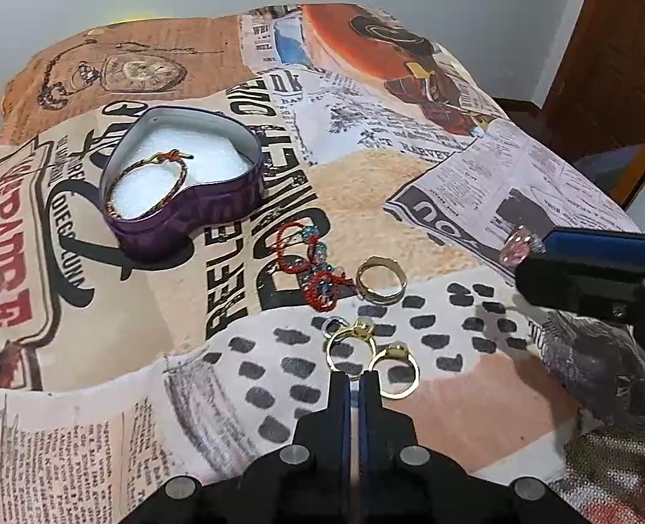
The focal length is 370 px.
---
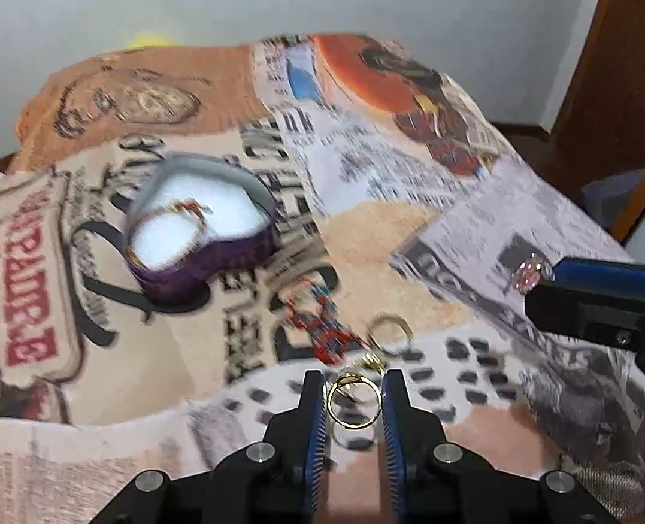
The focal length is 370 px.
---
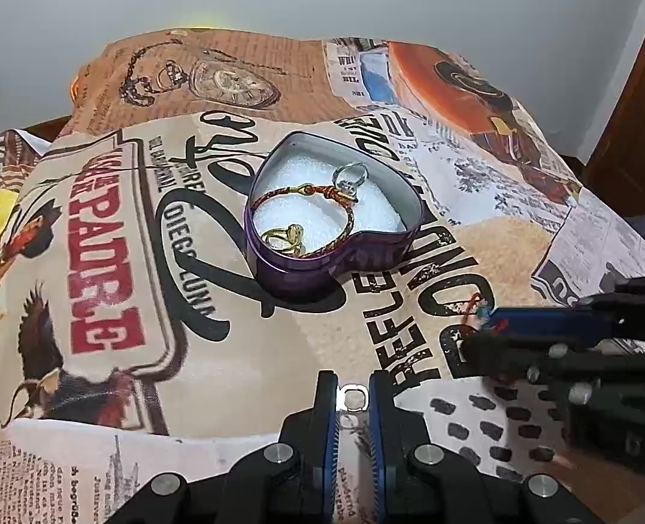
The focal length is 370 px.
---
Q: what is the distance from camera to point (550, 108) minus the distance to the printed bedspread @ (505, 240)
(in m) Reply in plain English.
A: Approximately 1.354 metres.
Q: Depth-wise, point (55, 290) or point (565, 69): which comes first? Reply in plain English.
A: That would be point (55, 290).
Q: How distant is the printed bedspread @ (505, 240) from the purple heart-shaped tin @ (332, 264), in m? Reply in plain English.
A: Best guess: 0.111 metres.
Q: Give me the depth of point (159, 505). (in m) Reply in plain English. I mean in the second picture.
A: It's 0.059 metres away.
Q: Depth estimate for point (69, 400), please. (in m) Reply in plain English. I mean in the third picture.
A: Looks like 0.126 metres.
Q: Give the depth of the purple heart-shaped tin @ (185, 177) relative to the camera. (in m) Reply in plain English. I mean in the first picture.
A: About 0.189 metres.
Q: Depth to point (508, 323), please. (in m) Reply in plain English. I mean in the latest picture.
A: Point (508, 323) sits about 0.152 metres away.
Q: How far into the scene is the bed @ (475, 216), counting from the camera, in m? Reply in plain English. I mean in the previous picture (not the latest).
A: Roughly 0.286 metres.
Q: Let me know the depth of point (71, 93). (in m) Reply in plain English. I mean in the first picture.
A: I'd say 0.375 metres.
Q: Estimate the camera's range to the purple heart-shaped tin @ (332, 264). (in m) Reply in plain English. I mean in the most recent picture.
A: It's roughly 0.190 metres from the lens.
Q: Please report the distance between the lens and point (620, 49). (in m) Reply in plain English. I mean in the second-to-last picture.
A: Roughly 1.170 metres from the viewpoint.
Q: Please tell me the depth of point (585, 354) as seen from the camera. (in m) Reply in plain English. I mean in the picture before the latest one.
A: About 0.168 metres from the camera.
